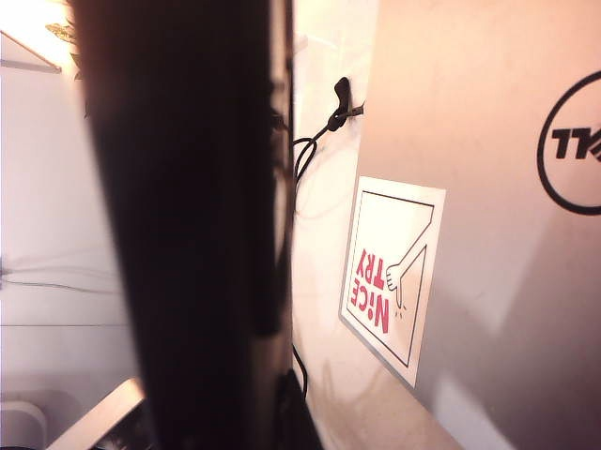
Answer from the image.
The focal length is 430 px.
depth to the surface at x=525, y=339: 13.7 centimetres.
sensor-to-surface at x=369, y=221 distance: 25.0 centimetres.
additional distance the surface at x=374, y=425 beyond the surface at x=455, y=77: 5.6 centimetres.
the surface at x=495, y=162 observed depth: 15.5 centimetres.
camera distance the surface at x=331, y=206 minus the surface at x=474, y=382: 21.1 centimetres.
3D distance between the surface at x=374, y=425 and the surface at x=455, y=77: 18.3 centimetres.
